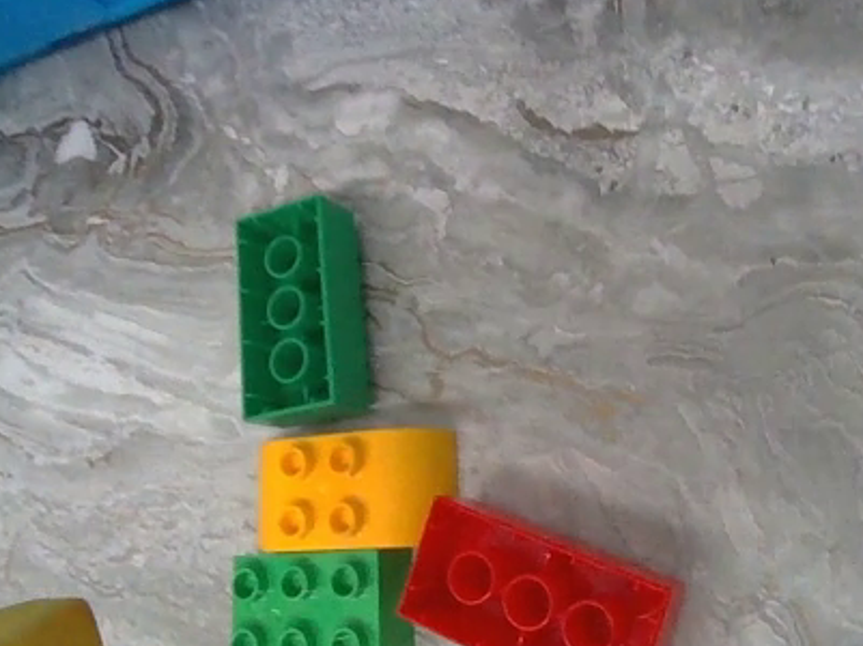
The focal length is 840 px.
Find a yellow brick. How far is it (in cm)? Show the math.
Location: (351, 489)
Opposite edges: (261, 489), (455, 489)
Size in pixels = 455 - 261 = 194 px
True size: about 5.6 cm
Depth = focal length * true size / size in pixels = 840 * 5.6 / 194 = 24.2 cm
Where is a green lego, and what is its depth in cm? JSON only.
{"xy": [308, 612], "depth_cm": 22.6}
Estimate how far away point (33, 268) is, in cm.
32.4
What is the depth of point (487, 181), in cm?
25.5
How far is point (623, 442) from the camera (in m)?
0.22
